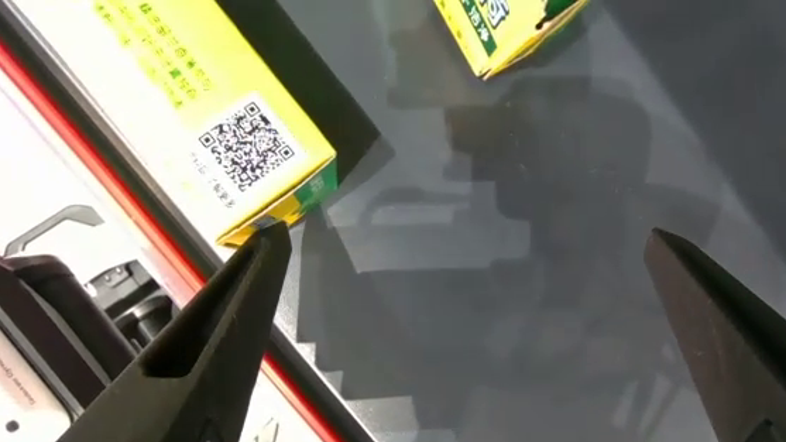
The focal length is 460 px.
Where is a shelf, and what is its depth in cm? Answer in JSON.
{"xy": [553, 339], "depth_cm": 17.1}
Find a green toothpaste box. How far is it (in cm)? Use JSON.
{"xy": [215, 113], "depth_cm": 10.2}
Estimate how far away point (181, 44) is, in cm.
10.1
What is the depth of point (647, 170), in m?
0.170
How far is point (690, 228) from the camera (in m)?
0.174
